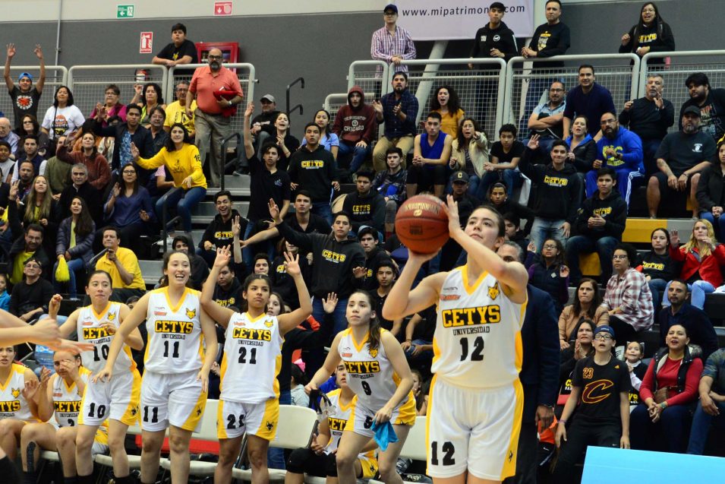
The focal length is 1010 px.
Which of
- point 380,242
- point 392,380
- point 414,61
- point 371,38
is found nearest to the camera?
point 392,380

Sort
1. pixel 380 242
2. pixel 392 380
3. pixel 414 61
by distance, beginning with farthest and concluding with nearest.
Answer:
pixel 414 61 > pixel 380 242 > pixel 392 380

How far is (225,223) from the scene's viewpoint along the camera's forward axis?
1286 centimetres

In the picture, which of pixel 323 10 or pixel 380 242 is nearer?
pixel 380 242

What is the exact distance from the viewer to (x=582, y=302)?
1038cm

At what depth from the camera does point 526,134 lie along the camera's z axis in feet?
45.9

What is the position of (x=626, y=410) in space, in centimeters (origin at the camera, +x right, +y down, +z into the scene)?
(236, 151, 903)

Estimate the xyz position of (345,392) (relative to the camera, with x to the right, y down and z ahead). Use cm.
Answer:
(-15, 131, 878)

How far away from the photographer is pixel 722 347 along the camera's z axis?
1016 centimetres

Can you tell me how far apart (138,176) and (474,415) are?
31.1 ft

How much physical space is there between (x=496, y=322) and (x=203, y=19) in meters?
14.1

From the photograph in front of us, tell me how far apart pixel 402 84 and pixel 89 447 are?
700 cm

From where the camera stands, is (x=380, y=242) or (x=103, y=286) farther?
(x=380, y=242)

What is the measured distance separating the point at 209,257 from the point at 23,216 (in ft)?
9.81

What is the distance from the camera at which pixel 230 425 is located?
859 cm

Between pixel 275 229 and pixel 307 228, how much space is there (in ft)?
1.37

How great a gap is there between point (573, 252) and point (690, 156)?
204 cm

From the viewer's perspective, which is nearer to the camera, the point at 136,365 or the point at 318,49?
the point at 136,365

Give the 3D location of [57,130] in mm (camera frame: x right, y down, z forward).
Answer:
(-4809, -1758, 15898)

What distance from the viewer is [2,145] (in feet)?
49.2

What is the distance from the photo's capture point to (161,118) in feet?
48.3

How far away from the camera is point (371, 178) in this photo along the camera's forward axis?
1338cm

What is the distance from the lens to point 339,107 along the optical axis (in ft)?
49.8
